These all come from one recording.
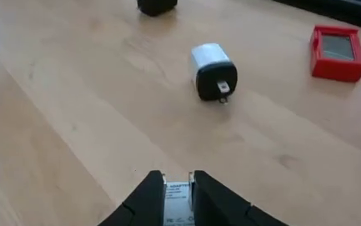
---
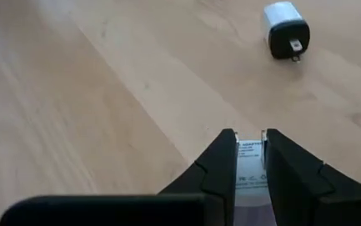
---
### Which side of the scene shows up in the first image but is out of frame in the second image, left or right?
Right

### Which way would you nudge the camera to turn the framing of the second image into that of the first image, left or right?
Right

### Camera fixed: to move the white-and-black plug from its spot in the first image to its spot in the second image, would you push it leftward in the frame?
No

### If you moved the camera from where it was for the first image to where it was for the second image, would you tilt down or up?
Down

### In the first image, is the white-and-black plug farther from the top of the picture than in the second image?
Yes

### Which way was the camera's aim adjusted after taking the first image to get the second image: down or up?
Down

